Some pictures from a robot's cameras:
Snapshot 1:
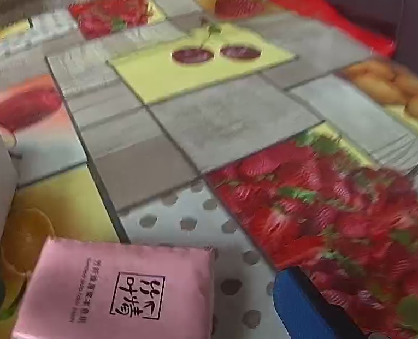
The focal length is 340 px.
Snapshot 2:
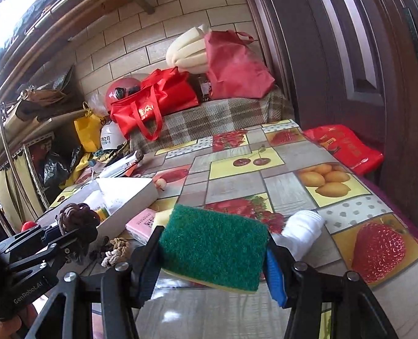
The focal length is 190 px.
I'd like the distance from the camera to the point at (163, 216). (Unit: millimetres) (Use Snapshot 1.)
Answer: 173mm
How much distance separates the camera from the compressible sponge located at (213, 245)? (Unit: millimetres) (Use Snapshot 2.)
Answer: 92mm
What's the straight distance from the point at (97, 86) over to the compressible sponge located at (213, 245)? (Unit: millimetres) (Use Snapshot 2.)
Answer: 1359mm
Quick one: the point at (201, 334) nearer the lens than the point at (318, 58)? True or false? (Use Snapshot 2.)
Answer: true
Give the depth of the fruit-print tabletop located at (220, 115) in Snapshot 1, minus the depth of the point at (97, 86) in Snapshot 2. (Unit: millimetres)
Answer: -797mm
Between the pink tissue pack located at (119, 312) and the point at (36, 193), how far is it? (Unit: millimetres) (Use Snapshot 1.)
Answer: 112mm
